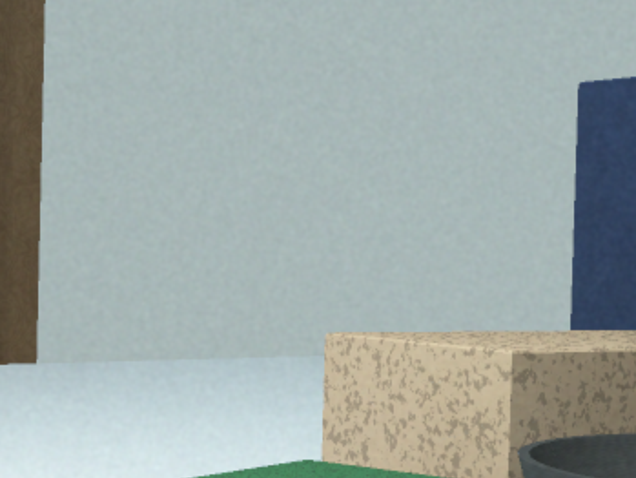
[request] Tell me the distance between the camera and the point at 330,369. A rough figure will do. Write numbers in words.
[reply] nineteen inches
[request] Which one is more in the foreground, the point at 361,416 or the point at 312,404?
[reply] the point at 361,416
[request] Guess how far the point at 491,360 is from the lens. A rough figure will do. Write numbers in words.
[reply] sixteen inches
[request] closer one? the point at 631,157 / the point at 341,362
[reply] the point at 341,362
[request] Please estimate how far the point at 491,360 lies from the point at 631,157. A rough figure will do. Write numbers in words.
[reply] eighty-seven inches
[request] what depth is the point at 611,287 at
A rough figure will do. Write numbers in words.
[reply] one hundred two inches
